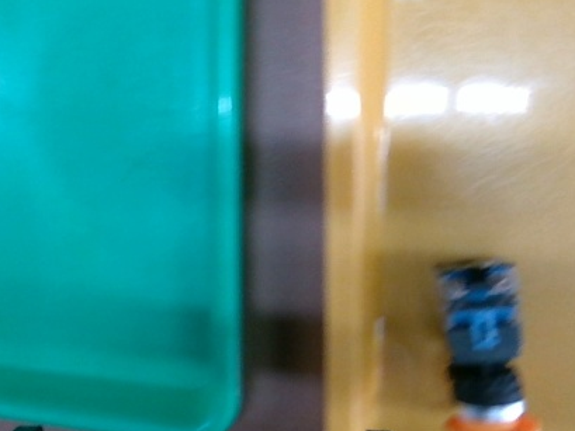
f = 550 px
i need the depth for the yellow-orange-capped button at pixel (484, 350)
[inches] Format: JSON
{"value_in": 8.9}
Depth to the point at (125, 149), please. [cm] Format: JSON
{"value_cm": 27.6}
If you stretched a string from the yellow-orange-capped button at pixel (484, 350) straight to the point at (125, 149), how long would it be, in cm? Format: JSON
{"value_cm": 19.3}
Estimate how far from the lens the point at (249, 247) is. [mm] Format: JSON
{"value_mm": 273}
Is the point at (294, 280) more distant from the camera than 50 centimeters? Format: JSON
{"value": false}
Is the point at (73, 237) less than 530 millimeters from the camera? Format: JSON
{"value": true}
